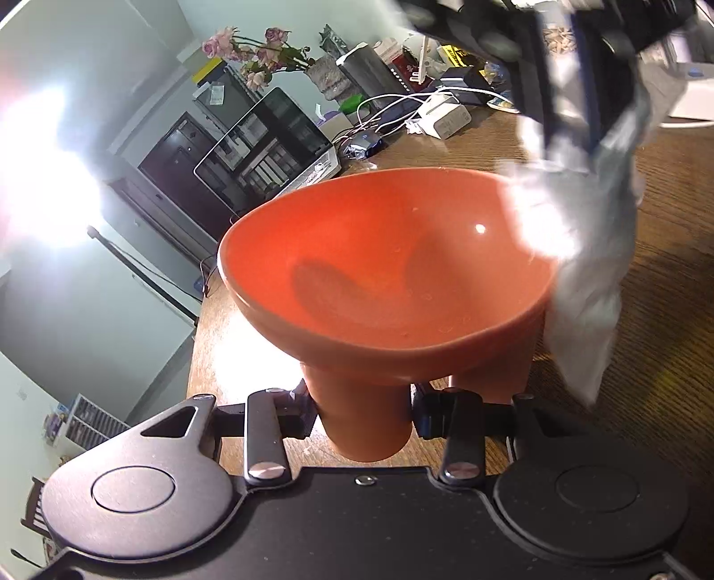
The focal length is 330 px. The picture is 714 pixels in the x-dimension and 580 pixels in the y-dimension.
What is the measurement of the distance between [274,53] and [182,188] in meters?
4.031

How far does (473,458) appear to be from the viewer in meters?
0.065

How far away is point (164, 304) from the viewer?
126.22 inches

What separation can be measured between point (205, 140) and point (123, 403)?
12.148 ft

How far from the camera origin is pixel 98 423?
7.052 feet

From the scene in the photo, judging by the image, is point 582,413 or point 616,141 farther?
point 582,413

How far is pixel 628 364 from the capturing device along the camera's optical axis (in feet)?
0.419

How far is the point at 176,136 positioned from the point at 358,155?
15.156 feet

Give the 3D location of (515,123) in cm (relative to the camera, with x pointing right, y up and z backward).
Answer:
(18.4, 21.1, -34.1)

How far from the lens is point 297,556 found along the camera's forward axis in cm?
4.0

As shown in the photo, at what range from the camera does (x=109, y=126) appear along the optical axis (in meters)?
2.975

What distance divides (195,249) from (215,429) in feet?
15.332

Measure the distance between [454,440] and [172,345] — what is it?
13.146ft

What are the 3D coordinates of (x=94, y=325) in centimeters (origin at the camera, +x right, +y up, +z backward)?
(-300.6, -32.9, -280.2)

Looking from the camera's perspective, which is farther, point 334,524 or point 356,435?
point 356,435

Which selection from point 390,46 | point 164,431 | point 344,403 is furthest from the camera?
point 390,46

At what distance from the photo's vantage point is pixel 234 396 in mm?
357

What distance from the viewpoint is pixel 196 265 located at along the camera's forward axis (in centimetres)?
390.8

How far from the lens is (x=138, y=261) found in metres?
2.955

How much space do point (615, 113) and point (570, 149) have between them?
2.4 cm

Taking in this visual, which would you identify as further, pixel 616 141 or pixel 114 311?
pixel 114 311

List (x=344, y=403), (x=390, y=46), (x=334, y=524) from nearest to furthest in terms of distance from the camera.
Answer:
(x=334, y=524)
(x=344, y=403)
(x=390, y=46)

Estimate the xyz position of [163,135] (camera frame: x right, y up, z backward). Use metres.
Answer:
(-2.812, 2.232, -3.655)
